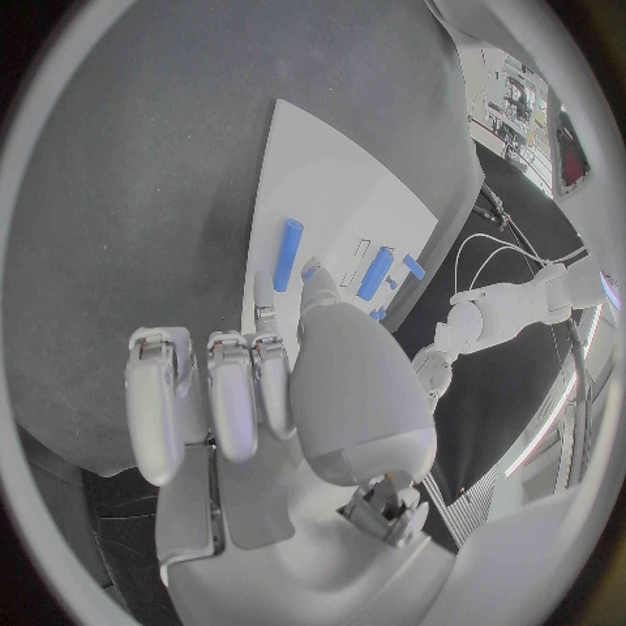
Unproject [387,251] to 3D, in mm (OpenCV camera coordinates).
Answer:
(104, -64, 209)

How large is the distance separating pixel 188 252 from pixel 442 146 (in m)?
0.353

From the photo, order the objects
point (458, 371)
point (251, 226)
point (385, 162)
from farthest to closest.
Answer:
point (458, 371) → point (385, 162) → point (251, 226)

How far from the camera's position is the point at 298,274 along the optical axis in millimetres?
178

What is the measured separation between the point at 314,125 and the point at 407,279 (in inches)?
16.64

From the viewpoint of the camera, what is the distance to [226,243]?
0.395 ft

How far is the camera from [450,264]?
644mm

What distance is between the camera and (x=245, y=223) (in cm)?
12.0

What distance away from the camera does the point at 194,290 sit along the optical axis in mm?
126

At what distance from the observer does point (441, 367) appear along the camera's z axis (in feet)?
1.045

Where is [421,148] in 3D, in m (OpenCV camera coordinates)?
(0.148, -0.171, 0.161)

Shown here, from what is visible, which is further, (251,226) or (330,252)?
(330,252)

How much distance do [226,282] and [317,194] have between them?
9.7cm

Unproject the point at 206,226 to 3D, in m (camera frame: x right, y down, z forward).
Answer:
(-0.069, -0.047, 0.104)

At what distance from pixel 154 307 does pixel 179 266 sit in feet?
0.123

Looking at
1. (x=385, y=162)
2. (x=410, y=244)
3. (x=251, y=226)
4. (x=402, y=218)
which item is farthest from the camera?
(x=410, y=244)

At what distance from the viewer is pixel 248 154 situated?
91mm

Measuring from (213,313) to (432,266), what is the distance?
670 millimetres

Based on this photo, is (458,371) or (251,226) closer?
(251,226)

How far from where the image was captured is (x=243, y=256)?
0.136 meters

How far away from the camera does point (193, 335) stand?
0.497 ft

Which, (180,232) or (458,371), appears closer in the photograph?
(180,232)
